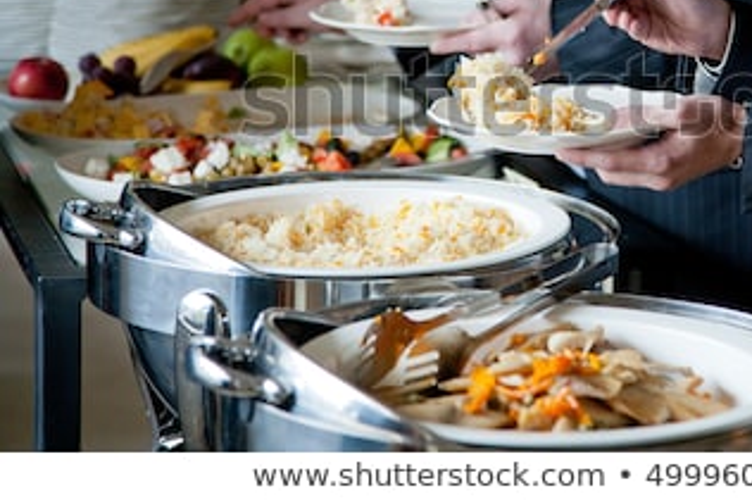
Input: camera to the spot at pixel (291, 251) longer than camera to the serving tongs seen at (450, 341)? Yes or no?
Output: yes
Input: What's the depth to the stainless steel chafing dish seen at (346, 415) in m?
Output: I'd say 1.7 m.
Input: Along the viewing direction, how far away is the spot at pixel (522, 275) in m?
Output: Its depth is about 2.0 m.
Input: How far does the spot at pixel (58, 339) lie from the point of view of this shot in m?
Output: That's 2.2 m.
